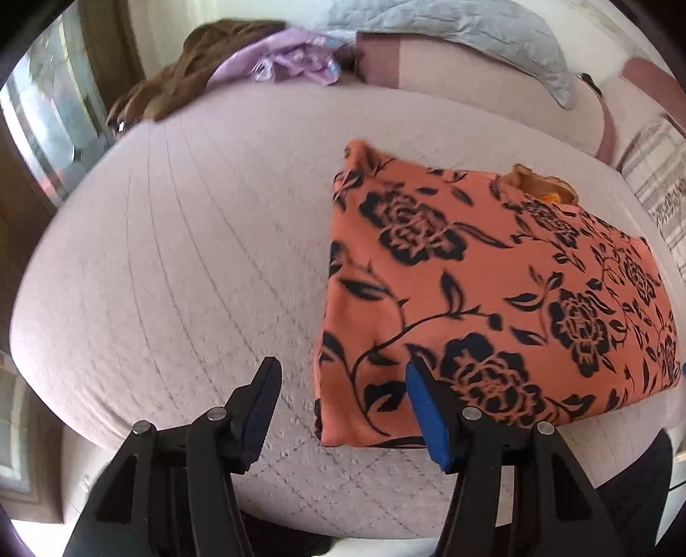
What distance separates the surface at 214,232 from the camera (m)?

0.201

Give me the range from the camera to the surface at 304,115. (in m)

0.320

Please compute the straight-line distance between the surface at 447,325 and the surface at 214,232. (in m)

0.187

Compare the depth of the surface at 366,480 and the surface at 203,189; which is closer to the camera?

surface at 366,480

the camera and the surface at 391,360 less than 0.3 m apart?

yes

Tell me the distance from the viewpoint to the surface at 388,253. (in m)

0.168

What is the Euclidean distance between the surface at 304,115 and the surface at 366,480 (m)?

0.399

